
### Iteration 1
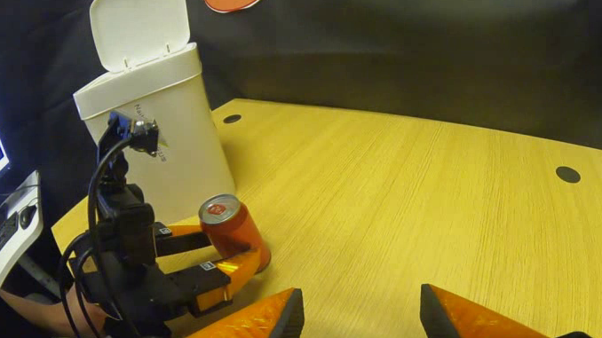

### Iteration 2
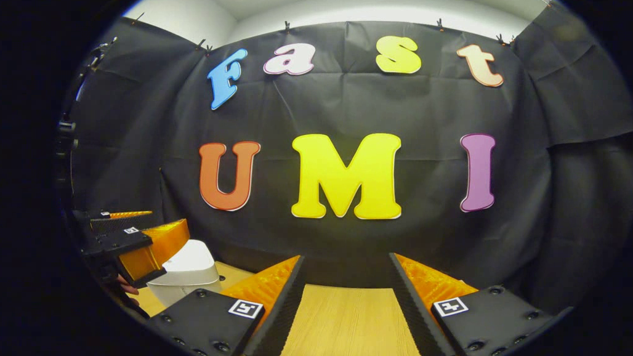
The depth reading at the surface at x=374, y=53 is 66.6 centimetres.
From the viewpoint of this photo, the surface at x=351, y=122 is 62.4 centimetres away.
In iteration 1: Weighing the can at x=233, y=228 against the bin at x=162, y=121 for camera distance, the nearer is the can.
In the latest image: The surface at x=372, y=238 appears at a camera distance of 58.1 centimetres.
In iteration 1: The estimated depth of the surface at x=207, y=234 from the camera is 30.9 centimetres.
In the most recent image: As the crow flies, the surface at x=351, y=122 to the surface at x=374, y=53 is 41.7 centimetres.
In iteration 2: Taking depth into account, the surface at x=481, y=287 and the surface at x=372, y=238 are 62.8 centimetres apart.
